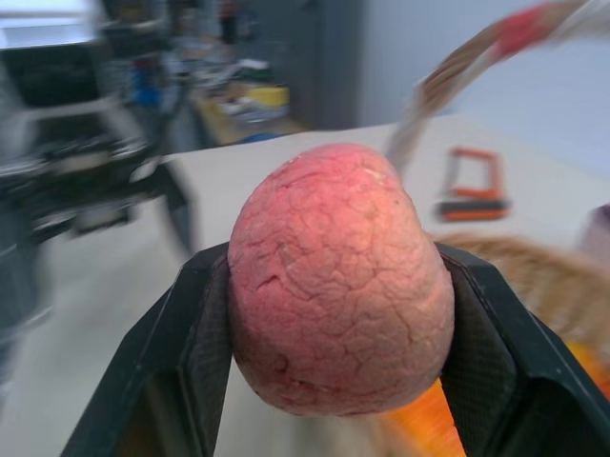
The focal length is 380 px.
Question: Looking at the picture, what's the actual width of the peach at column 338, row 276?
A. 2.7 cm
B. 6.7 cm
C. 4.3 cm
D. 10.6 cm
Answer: C. 4.3 cm

